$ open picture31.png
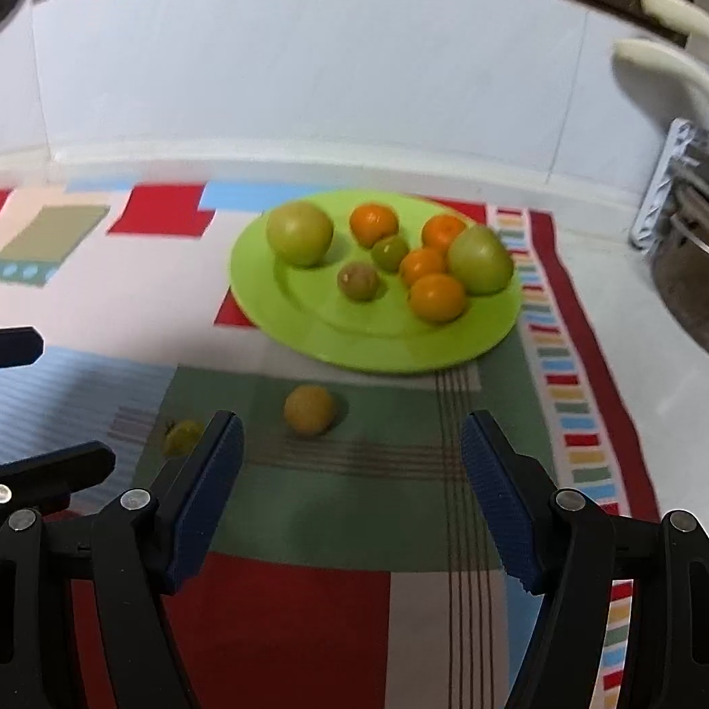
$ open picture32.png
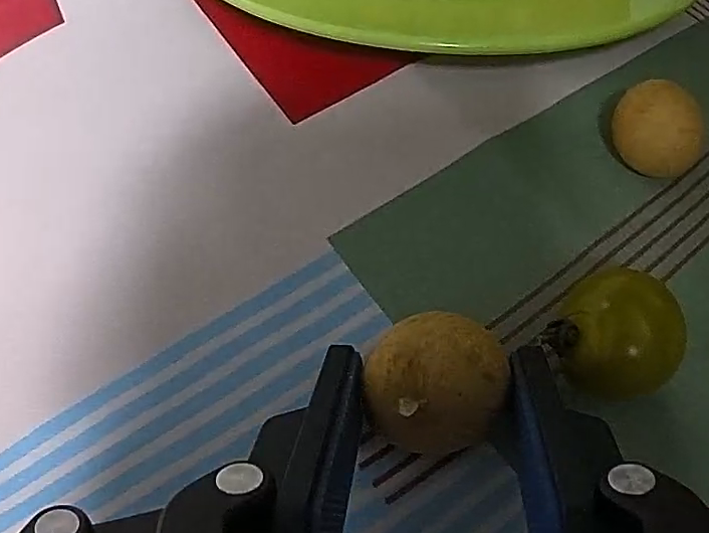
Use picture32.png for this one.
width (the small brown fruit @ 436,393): 3 centimetres.
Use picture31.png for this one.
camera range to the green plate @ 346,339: 25 centimetres.
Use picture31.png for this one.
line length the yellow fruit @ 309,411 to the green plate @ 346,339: 6 centimetres.
